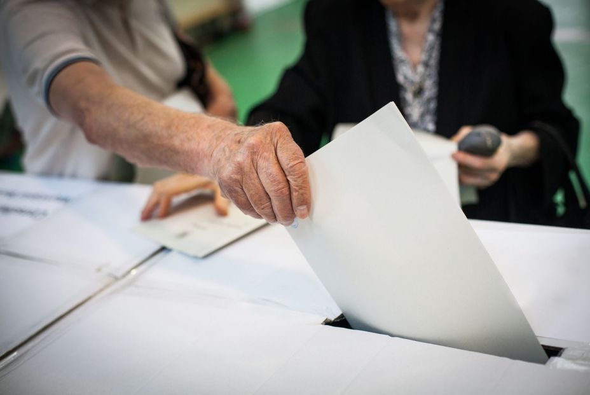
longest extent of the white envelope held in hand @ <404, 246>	30.0 cm
